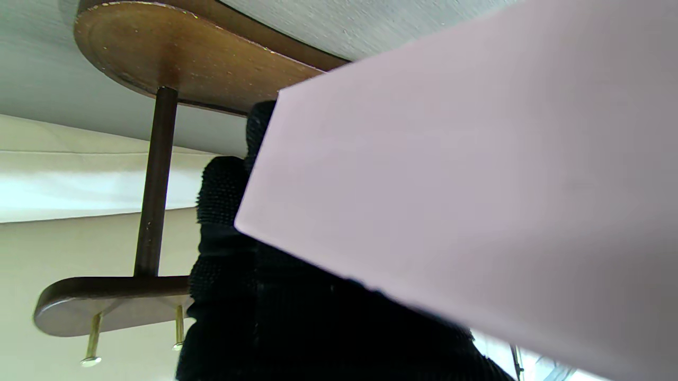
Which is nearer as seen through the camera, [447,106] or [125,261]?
[447,106]

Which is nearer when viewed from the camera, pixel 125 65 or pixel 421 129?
pixel 421 129

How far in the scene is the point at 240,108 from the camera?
26.6 cm

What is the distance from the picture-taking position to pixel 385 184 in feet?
0.21

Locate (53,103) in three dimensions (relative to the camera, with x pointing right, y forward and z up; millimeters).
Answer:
(-280, 273, 80)

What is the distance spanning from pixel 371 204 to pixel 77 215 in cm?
40.0

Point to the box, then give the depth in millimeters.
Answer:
(477,184), 54 millimeters

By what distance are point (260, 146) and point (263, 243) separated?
0.03 meters

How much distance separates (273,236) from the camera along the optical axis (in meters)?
0.08

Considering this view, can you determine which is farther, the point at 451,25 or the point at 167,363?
the point at 167,363

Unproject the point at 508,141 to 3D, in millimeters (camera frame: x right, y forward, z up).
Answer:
(30, 53, 9)

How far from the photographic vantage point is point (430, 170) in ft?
0.20

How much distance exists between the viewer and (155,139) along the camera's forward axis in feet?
0.74

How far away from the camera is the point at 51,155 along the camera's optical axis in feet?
1.05

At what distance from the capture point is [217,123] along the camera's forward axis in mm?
320

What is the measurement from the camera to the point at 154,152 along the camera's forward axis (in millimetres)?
223

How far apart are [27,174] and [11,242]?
72 mm

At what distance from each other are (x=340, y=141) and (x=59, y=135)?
41.3 centimetres
